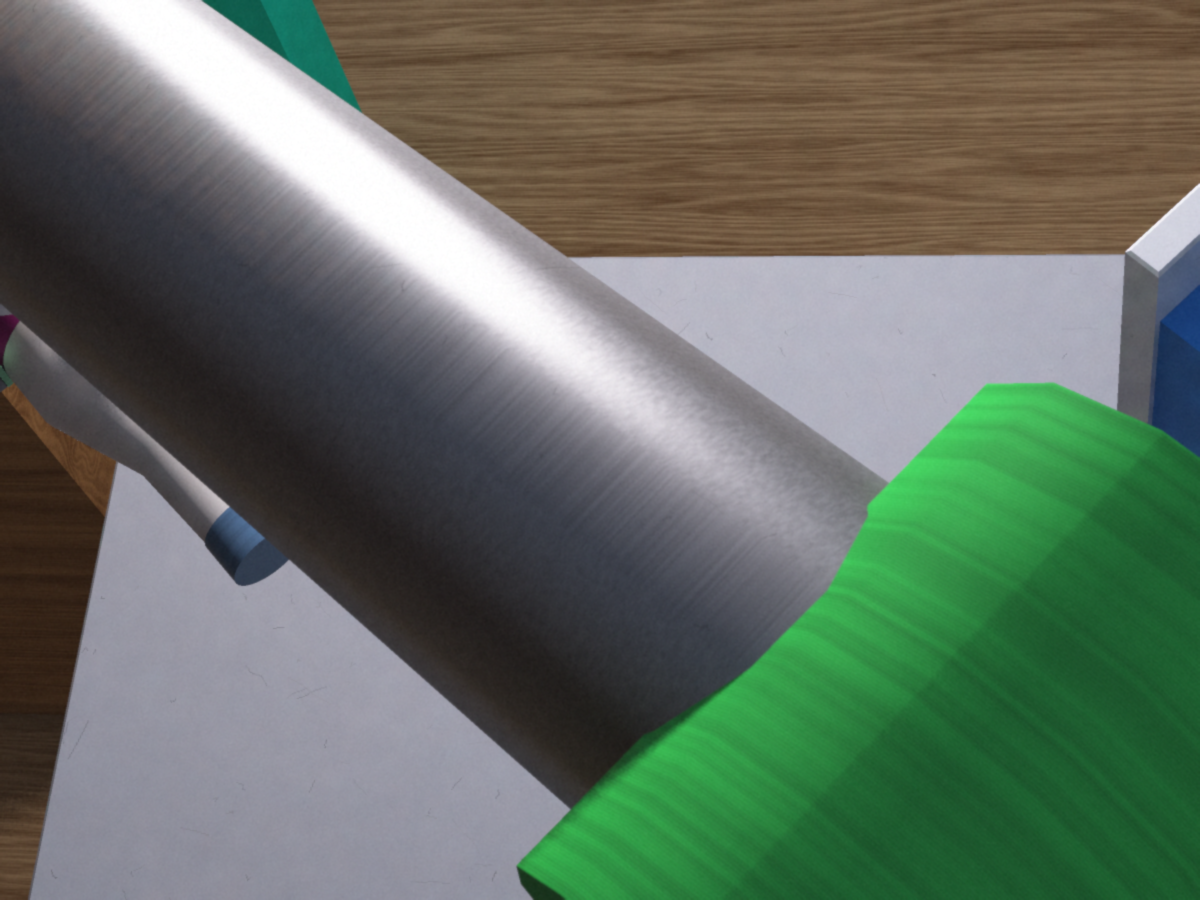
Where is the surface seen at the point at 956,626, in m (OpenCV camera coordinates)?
(0.054, 0.027, 0.361)

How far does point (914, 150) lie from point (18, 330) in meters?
1.224

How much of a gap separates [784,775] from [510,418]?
0.093m

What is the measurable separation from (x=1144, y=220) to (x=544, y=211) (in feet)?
1.587

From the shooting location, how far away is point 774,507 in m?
0.398

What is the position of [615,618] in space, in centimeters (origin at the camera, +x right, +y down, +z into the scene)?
(0.3, 2.8, 39.6)

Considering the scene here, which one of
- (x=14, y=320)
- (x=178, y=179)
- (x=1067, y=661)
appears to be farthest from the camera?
(x=14, y=320)

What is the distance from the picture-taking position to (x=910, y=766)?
1.153 feet

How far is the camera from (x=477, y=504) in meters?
0.415

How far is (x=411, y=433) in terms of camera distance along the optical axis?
0.426 m

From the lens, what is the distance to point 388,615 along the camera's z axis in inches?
17.18

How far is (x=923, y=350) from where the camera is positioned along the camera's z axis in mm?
1188

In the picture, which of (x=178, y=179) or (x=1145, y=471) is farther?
(x=178, y=179)

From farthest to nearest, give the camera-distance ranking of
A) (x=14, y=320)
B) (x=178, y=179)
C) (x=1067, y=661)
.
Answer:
(x=14, y=320), (x=178, y=179), (x=1067, y=661)

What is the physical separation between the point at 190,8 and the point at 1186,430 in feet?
1.090

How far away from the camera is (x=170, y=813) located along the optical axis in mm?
1145

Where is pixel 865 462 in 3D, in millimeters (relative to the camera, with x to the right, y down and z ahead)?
(129, 6, 1166)

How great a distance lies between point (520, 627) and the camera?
1.335 ft

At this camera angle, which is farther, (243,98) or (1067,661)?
(243,98)

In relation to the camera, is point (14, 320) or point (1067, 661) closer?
point (1067, 661)

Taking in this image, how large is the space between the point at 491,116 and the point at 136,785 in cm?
99.4

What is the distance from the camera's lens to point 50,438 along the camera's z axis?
1.407 metres

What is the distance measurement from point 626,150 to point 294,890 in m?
1.003
